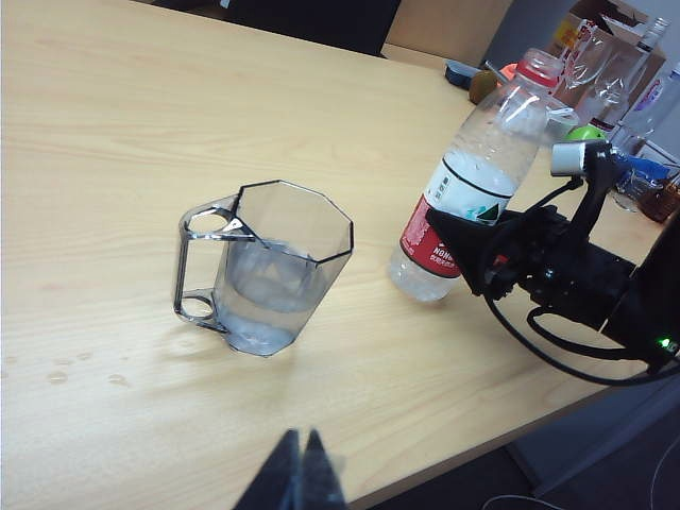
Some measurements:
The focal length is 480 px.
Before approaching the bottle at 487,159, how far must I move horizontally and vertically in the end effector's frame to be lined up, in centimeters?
right: 11.5 / down: 3.9

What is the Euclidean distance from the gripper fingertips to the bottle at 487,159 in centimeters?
33.1

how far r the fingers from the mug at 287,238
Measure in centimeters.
25.7

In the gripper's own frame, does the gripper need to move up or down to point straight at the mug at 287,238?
down

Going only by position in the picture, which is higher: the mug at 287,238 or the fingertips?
the mug at 287,238

